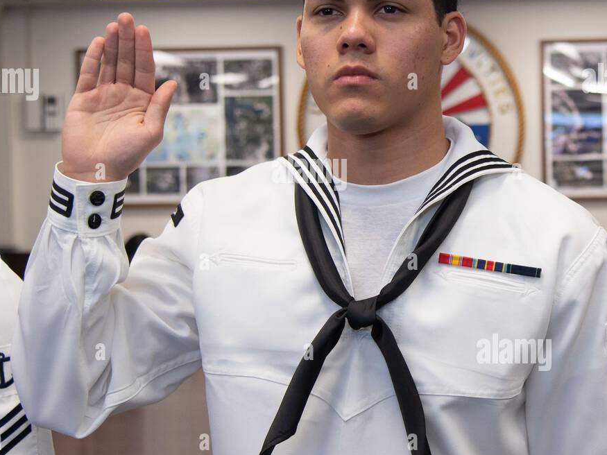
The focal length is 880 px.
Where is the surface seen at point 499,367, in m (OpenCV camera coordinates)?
(0.28, 0.20, 1.29)

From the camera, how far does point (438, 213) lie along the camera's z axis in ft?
4.50

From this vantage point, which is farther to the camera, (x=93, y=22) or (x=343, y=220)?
(x=93, y=22)

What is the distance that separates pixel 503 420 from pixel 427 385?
0.13m

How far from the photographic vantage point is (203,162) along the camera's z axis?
7361 mm

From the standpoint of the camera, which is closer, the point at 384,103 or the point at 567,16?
the point at 384,103

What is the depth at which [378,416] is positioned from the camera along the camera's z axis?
1.31 m

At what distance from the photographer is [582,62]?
6.90 metres

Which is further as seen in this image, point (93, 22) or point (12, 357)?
point (93, 22)

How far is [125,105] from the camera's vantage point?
1316 mm

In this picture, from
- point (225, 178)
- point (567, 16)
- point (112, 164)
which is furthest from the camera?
point (567, 16)

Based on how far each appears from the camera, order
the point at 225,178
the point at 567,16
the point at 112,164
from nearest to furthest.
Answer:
the point at 112,164
the point at 225,178
the point at 567,16

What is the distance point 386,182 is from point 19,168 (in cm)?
671

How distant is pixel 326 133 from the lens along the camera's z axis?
5.03 ft

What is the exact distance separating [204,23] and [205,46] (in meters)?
0.18

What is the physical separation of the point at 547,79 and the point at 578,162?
701 millimetres

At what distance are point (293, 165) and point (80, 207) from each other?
0.40m

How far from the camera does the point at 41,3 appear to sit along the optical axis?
281 inches

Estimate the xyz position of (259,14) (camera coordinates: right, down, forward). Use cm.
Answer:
(-36, -175, 723)

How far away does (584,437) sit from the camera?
1336 mm

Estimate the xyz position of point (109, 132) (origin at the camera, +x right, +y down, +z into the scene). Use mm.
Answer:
(-280, -138, 1273)

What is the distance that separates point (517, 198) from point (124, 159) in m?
0.61

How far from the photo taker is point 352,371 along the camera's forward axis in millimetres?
1329
